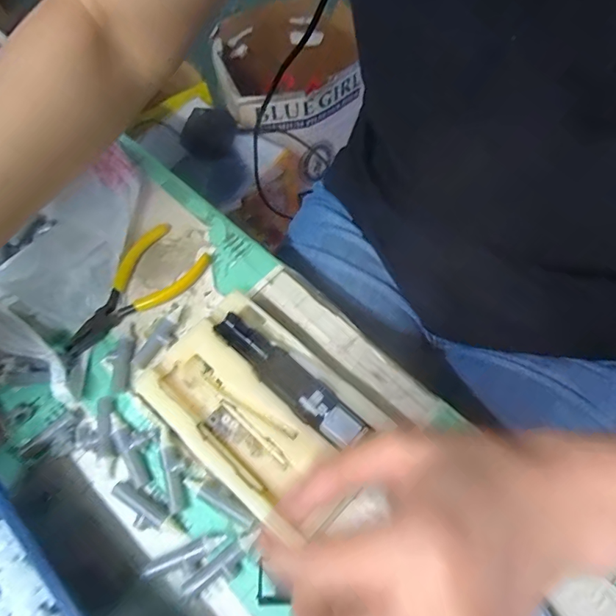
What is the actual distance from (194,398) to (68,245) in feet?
0.46

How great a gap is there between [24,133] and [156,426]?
0.601 feet

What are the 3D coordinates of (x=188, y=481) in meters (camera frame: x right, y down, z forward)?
(-0.071, 0.104, 0.263)

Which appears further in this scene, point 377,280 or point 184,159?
point 184,159

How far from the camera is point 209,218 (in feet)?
1.15

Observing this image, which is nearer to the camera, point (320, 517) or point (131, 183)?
point (320, 517)

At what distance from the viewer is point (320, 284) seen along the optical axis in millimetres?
368

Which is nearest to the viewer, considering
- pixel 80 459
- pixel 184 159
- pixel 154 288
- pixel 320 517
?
pixel 320 517

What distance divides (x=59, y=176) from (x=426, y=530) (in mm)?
271

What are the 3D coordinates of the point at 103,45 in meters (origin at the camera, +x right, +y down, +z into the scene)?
(-0.117, -0.150, 0.251)

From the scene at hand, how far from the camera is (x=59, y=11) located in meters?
0.24

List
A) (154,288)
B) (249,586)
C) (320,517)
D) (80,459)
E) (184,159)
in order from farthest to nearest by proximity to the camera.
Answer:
(184,159) → (154,288) → (80,459) → (249,586) → (320,517)

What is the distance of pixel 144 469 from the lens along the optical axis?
10.43 inches

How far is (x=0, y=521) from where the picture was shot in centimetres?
24.8

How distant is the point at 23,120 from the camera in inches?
9.28

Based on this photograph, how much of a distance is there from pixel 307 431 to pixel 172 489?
8.6 centimetres

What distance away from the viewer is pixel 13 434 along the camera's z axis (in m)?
0.28

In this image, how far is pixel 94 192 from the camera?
327 millimetres

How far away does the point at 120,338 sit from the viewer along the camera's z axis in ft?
1.01

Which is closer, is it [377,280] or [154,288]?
[154,288]

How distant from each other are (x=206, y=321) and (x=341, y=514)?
0.555ft

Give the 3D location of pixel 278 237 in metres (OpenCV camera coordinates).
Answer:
(-0.057, -0.139, 0.862)

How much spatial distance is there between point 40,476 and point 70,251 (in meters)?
0.15
